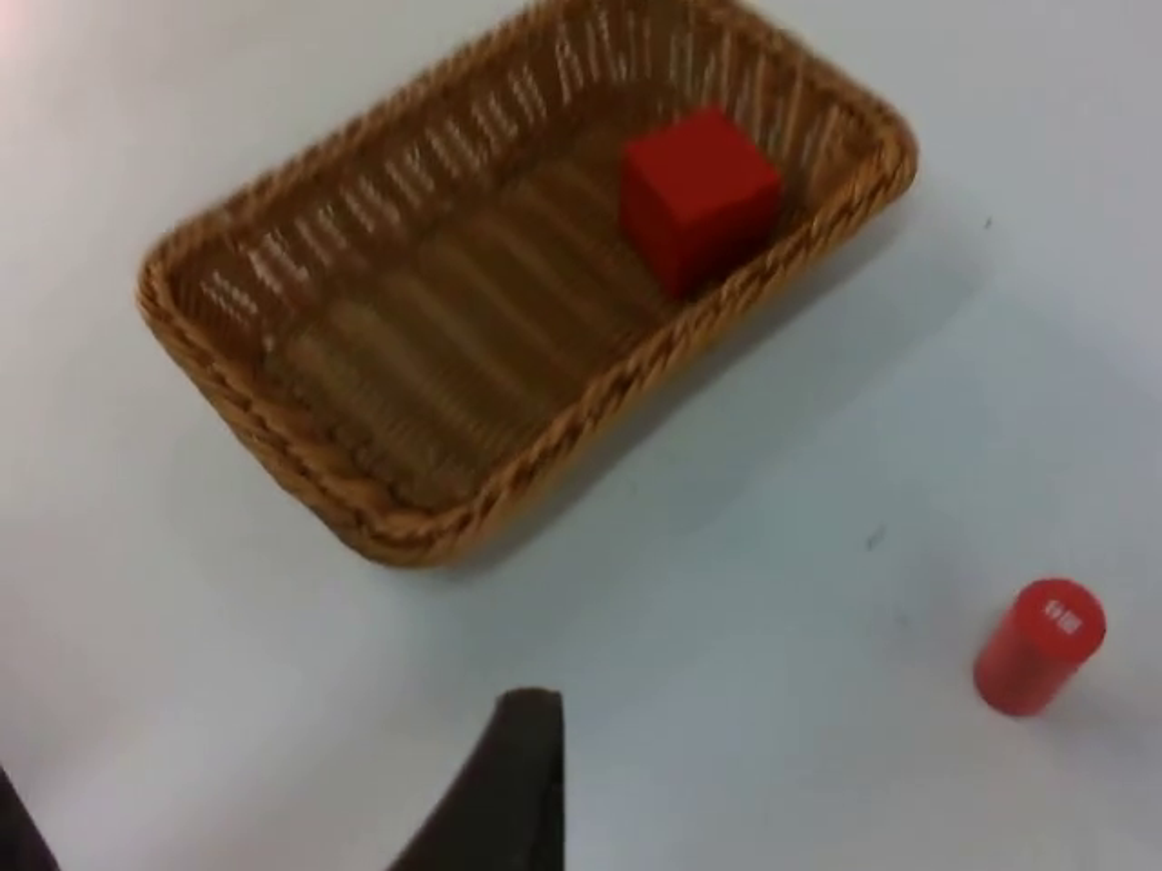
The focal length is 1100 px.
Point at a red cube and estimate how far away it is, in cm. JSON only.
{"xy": [699, 189], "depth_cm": 45.3}
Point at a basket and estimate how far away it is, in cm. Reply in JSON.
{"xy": [418, 316], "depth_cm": 49.8}
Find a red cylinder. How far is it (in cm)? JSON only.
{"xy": [1050, 630], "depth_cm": 35.8}
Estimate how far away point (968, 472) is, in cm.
45.7
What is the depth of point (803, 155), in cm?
50.8
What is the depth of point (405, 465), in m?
0.458
